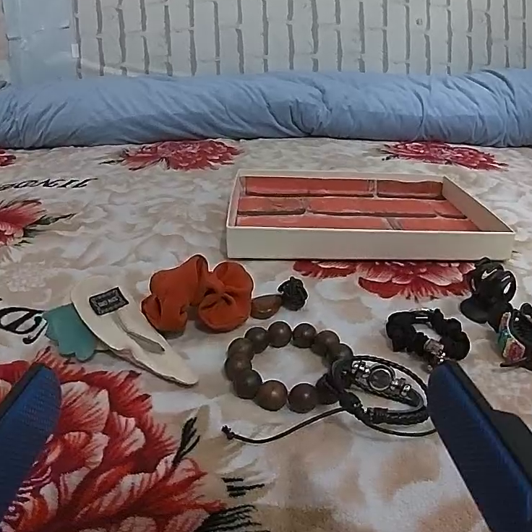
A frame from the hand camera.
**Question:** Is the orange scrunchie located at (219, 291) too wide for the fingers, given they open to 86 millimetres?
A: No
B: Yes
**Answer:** A

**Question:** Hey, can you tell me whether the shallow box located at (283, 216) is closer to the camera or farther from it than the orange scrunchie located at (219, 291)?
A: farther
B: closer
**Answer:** A

